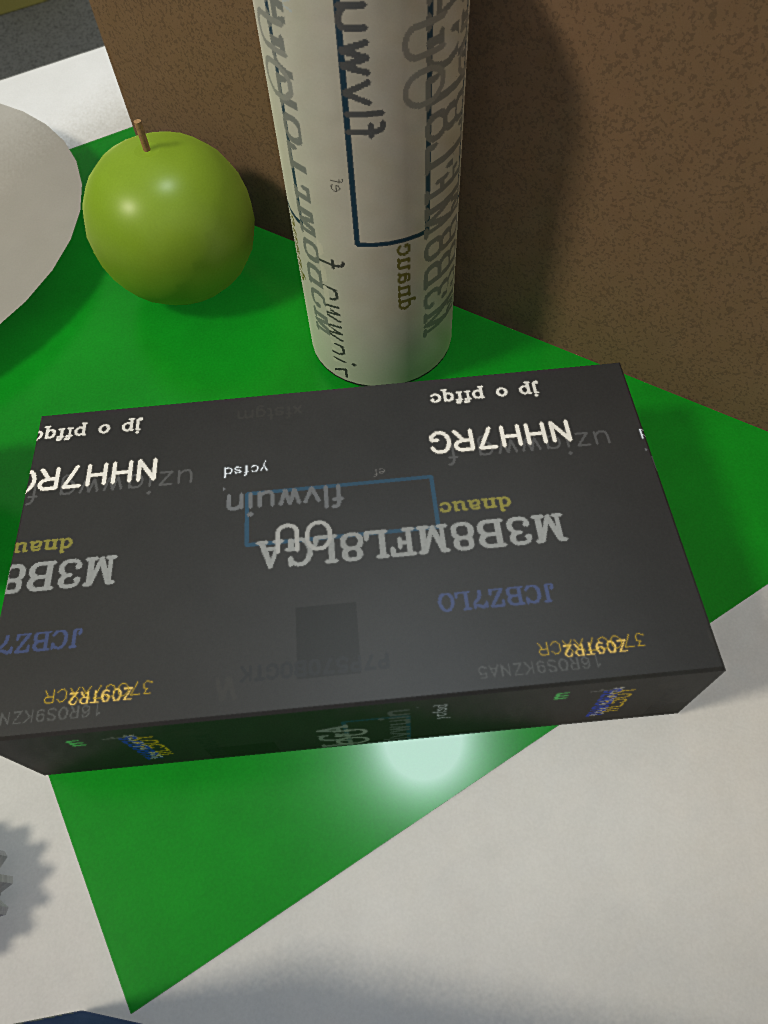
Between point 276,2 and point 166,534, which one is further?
point 166,534

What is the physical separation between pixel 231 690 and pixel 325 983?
0.074 metres

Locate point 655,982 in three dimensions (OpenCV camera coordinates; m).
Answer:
(0.064, 0.111, 0.168)

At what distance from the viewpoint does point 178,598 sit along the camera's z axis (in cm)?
18.2

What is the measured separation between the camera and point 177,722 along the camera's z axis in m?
0.166

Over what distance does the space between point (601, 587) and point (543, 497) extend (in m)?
0.029

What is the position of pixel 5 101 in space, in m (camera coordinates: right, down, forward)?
(-0.200, -0.217, 0.378)

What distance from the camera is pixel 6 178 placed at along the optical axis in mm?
326

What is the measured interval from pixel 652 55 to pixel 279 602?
16.6 cm

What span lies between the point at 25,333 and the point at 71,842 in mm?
197

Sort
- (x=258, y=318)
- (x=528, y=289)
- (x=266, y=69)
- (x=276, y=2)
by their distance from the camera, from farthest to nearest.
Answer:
(x=258, y=318), (x=528, y=289), (x=266, y=69), (x=276, y=2)

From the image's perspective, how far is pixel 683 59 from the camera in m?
0.176

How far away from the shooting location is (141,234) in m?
0.248

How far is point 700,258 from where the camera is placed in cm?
21.3

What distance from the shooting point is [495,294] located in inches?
10.60

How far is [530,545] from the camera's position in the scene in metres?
0.186

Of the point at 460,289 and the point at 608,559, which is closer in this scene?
the point at 608,559
